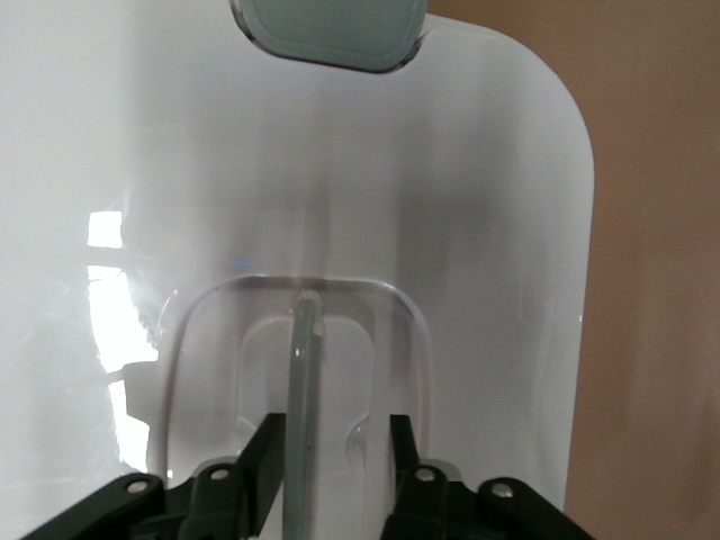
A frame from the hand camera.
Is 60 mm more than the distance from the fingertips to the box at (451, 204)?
No.

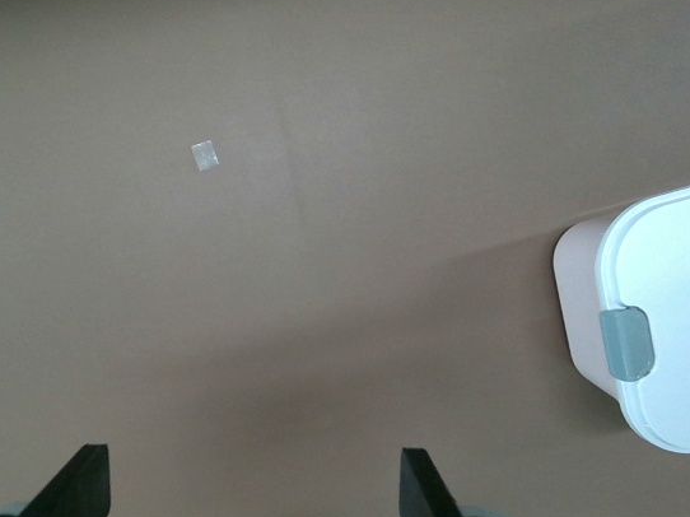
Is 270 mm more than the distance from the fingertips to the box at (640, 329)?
No.

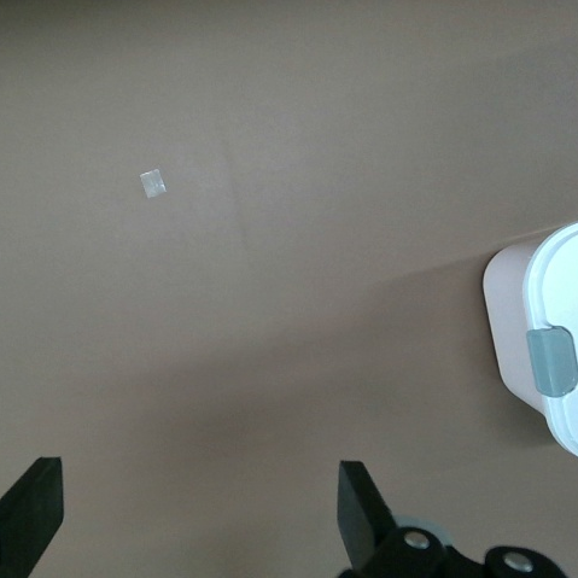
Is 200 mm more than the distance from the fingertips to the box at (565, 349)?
No.

